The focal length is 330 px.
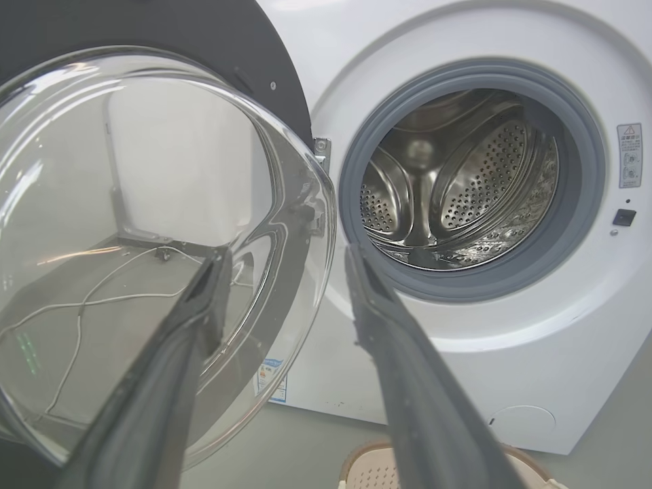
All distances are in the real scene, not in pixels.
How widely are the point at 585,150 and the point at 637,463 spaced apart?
2.159ft

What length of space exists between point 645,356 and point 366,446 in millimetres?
934

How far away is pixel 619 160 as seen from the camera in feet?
1.42

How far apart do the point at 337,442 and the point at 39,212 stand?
25.51 inches

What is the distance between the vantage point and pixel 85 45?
0.564 feet

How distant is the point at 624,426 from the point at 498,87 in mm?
795

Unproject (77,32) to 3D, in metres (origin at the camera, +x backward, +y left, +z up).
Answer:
(-0.166, 0.140, 0.120)

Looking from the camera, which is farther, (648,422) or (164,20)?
(648,422)

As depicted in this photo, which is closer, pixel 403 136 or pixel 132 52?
pixel 132 52

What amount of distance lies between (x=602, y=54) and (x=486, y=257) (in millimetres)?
302

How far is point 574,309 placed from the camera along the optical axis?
20.40 inches

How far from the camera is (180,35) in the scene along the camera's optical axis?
0.717 feet

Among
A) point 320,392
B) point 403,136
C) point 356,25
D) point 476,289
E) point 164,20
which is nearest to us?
point 164,20

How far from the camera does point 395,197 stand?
871 millimetres

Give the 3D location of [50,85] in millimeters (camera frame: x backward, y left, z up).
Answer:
(-163, 151, 87)

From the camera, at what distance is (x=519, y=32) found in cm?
38.9

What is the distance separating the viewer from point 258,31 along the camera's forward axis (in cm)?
27.9

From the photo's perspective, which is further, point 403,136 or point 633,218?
point 403,136

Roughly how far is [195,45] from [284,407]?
2.221 ft

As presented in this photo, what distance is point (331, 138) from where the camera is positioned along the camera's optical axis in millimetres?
462

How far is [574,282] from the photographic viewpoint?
50.8cm

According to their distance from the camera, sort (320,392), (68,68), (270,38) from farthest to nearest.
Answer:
(320,392) > (270,38) > (68,68)

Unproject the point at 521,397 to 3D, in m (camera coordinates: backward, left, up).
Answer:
(-0.590, -0.331, -0.260)
